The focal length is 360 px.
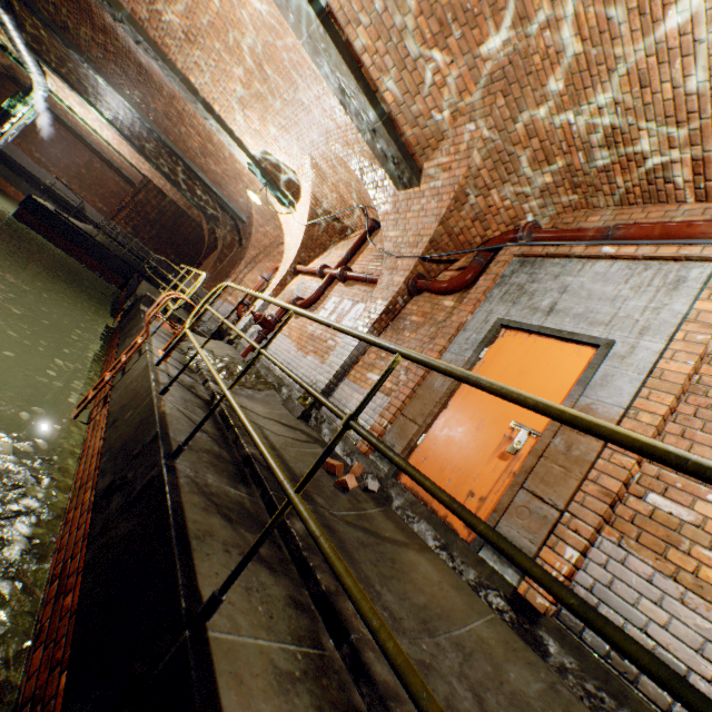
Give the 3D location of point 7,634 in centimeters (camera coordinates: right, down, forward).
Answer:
(-231, 185, 236)

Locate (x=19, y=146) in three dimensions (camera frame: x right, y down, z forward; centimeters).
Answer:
(-2244, -1398, 2373)

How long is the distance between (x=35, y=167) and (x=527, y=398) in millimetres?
34903

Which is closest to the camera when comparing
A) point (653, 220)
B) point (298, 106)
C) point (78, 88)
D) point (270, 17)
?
point (653, 220)

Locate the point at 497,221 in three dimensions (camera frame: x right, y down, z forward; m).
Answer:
(2.03, -1.92, 5.09)

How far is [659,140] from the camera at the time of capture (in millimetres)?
3375

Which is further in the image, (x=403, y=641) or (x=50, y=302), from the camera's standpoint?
(x=50, y=302)

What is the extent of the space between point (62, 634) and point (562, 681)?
9.40 feet

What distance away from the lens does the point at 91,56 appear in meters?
10.2

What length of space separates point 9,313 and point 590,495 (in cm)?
2193

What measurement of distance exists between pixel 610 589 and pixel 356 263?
6801 millimetres

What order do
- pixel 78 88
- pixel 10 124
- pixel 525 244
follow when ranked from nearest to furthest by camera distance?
pixel 525 244, pixel 78 88, pixel 10 124

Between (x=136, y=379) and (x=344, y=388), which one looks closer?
(x=136, y=379)

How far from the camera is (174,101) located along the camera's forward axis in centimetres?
986

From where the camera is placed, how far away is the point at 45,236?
16438mm

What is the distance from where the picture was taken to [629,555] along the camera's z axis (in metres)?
2.39

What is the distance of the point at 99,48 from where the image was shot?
32.0 ft

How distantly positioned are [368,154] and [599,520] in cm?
590

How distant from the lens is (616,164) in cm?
380

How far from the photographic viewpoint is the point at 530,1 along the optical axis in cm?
315

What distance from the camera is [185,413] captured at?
3408 millimetres

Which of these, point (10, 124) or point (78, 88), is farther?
point (10, 124)

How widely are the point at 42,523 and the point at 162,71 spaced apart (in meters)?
9.07
